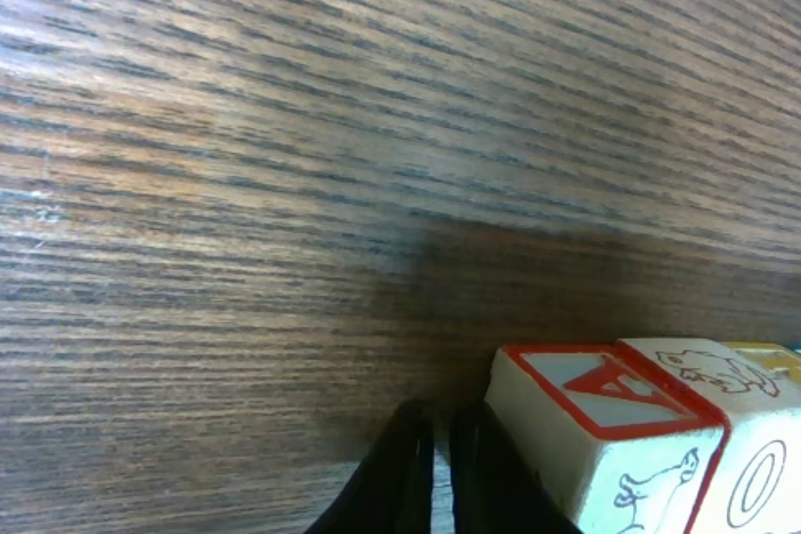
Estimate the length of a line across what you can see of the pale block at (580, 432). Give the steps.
Actual span ≈ 3.8 cm
Endpoints: (487, 394), (703, 482)
Apparent span = √((703 - 487)² + (482 - 394)²) = 233 px
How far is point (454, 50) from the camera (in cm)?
7.9
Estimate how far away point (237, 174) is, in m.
0.07
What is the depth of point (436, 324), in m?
0.09
